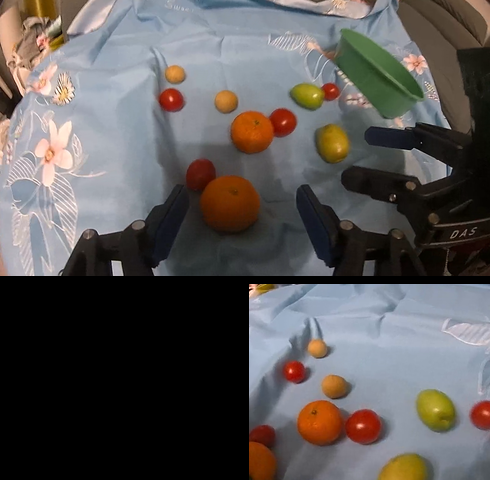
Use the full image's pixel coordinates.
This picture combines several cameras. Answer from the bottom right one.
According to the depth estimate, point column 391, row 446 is 7.9 inches from the camera.
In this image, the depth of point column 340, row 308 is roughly 14.7 inches.
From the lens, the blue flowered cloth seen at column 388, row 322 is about 12.3 inches away.
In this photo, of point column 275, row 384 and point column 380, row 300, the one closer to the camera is point column 275, row 384.
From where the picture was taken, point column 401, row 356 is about 11.4 inches away.
